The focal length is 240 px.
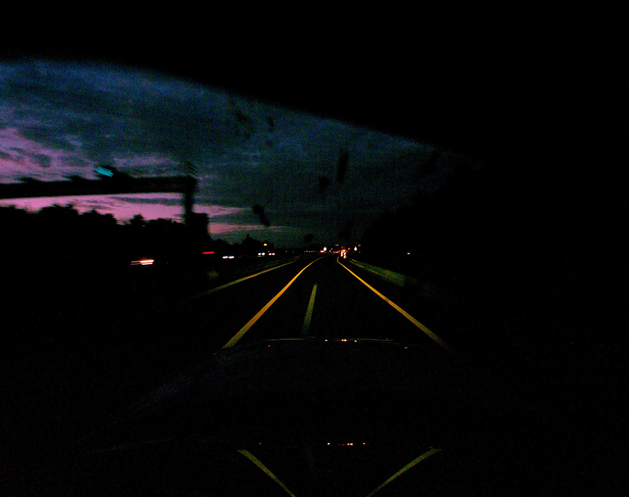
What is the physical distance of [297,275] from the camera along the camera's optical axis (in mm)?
14511

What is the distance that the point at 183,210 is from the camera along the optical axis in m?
16.7

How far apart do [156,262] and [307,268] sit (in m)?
24.6

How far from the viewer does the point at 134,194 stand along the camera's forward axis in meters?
17.7

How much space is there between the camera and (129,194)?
1767 cm

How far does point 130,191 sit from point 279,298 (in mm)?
16626

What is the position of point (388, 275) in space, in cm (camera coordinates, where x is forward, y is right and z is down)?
(1110, 330, 134)

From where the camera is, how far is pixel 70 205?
48256 millimetres

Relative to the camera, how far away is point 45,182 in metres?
18.1

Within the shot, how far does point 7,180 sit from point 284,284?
24607 millimetres

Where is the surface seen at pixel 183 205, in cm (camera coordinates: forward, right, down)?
(1679, -965, -296)

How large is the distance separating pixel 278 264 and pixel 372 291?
17.2 meters

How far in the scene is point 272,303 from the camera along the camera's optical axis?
669cm

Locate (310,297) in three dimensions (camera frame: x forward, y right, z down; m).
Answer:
(7.61, -0.29, 1.61)

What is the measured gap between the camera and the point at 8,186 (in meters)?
17.2

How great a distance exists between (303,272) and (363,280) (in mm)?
5625

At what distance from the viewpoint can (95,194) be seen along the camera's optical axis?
56.6 ft
